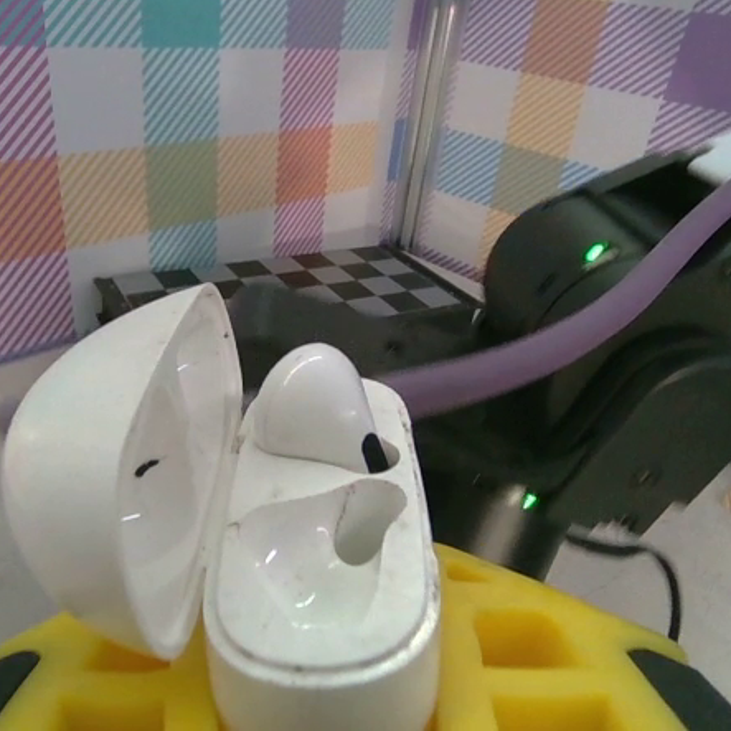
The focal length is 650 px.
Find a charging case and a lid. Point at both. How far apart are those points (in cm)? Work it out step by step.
Charging case: at (274, 520), depth ≈ 6.2 cm
Lid: at (116, 467), depth ≈ 4.8 cm
Difference across the image ≈ 1.3 cm
Depth difference = 6.2 - 4.8 = 1.4 cm
Total distance = √(difference across the image² + depth difference²) = √(1.3² + 1.4²) = 1.9 cm
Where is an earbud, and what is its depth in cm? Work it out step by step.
Position in the image: (311, 408)
Opposite edges: (315, 461), (338, 351)
Size in the image = √((338 - 315)² + (461 - 351)²) = 112 px
Real size ≈ 1.3 cm
Depth = focal length × real size / size in the image = 650 × 1.3 / 112 = 7.5 cm
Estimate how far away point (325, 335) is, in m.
0.175
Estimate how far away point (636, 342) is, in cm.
14.1
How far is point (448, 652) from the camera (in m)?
0.059
